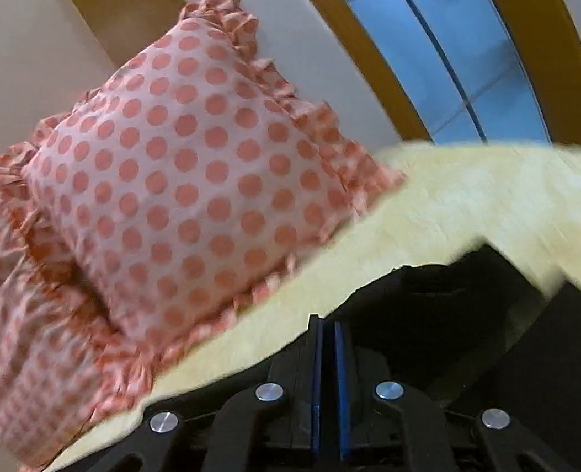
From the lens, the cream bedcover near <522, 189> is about 24.2 centimeters away.
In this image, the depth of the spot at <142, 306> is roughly 40.4 centimeters.
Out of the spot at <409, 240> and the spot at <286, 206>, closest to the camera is the spot at <409, 240>.
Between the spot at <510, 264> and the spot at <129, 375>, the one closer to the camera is the spot at <510, 264>.
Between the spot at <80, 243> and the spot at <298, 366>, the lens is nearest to the spot at <298, 366>.
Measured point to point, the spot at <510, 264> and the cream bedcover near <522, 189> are 10.5 centimeters apart.
